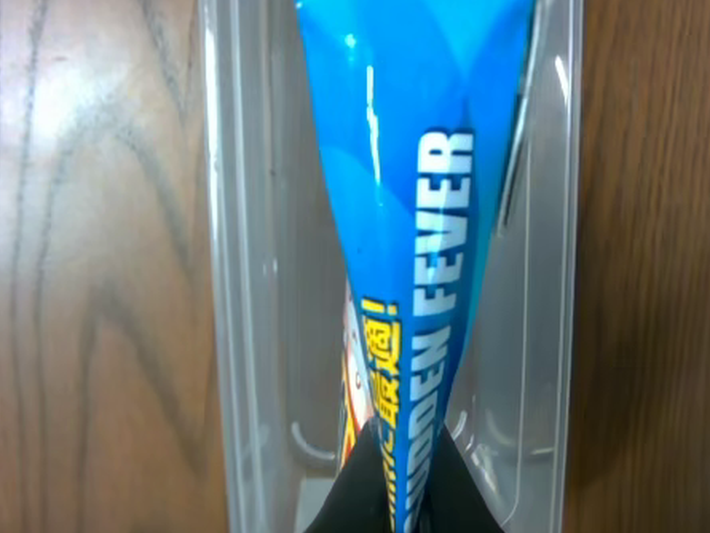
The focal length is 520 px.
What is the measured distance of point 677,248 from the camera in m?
0.30

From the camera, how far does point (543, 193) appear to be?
290 mm

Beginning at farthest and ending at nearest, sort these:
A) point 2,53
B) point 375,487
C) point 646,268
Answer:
1. point 646,268
2. point 2,53
3. point 375,487

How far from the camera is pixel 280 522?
31.0cm

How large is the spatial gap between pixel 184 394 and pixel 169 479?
5.1cm

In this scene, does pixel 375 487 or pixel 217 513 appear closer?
pixel 375 487

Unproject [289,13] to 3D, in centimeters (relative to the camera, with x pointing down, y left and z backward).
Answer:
(-13.1, 3.3, -27.2)

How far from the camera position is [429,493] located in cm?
6.5

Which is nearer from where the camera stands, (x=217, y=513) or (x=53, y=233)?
(x=53, y=233)

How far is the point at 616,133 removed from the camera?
0.29m

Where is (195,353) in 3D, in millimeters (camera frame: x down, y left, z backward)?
(48, 87, -294)

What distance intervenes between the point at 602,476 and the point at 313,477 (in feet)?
0.60

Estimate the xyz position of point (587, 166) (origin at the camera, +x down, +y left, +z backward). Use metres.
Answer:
(-0.058, -0.136, -0.289)

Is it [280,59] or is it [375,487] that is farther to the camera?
[280,59]

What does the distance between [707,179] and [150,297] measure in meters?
0.33

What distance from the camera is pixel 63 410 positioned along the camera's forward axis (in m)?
0.30

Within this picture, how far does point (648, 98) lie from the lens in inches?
11.21

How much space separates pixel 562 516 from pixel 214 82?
33.1cm

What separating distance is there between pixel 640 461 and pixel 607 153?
0.20 meters

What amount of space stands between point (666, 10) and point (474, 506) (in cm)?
32.3

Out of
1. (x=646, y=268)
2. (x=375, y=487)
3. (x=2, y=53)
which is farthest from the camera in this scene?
(x=646, y=268)

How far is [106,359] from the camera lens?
0.29 m

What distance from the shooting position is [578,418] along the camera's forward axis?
310 millimetres
